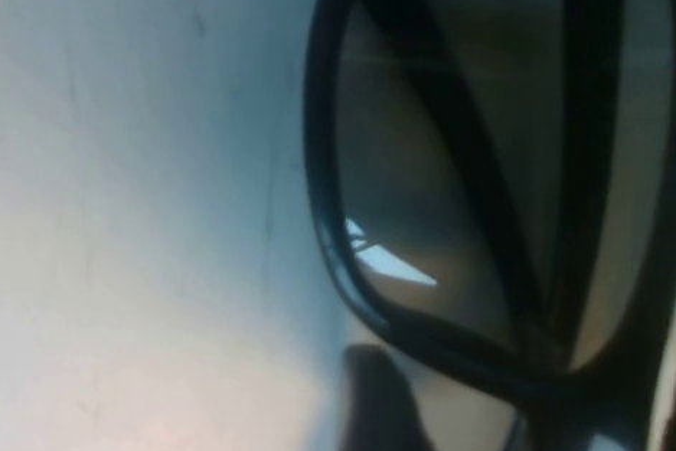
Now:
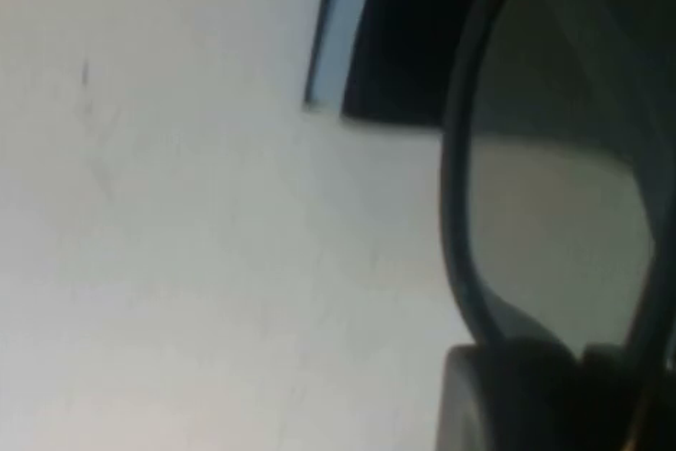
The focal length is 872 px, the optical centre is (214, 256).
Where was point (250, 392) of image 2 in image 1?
[129, 244]
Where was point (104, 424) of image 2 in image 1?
out of view
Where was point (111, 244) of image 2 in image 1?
out of view
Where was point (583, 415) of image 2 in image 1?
on the gripper
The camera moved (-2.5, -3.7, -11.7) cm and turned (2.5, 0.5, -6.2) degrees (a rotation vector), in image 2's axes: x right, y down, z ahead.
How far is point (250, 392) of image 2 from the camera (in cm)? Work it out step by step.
In image 1: (129, 244)
Lens distortion: small
With the camera's turn undone = (129, 244) rotated by (-2.5, -0.5, 6.2) degrees = (121, 272)
Disparity in x = 121 - 250 = -129 px
Pixels from centre = 121 - 214 = -93 px
Depth = (focal length * move right - pixels from centre * move ahead) / disparity = (872 * (-2.5) - (-93) * (-11.7)) / (-129) = (-2180 - 1088.1) / (-129) = -3268.1 / (-129) = 25.3 cm
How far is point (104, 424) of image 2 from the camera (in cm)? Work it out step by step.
In image 1: out of view, so can't triangulate
Depth by eye ≈ 25.2 cm
